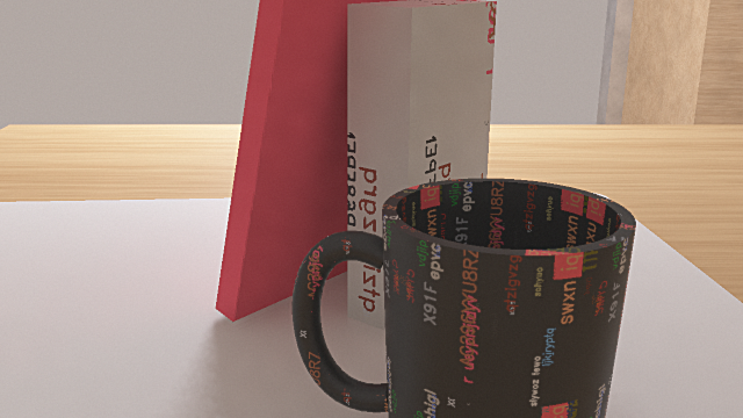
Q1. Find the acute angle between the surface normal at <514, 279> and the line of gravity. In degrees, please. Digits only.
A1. 88

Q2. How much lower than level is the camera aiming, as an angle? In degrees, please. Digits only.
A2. 18

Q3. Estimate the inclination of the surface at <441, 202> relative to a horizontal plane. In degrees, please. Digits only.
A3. 88

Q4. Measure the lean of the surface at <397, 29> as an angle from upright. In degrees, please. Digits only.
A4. 0

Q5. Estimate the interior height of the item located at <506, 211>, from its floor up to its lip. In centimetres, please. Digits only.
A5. 9.3

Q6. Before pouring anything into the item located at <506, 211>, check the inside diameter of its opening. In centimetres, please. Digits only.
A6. 6.9

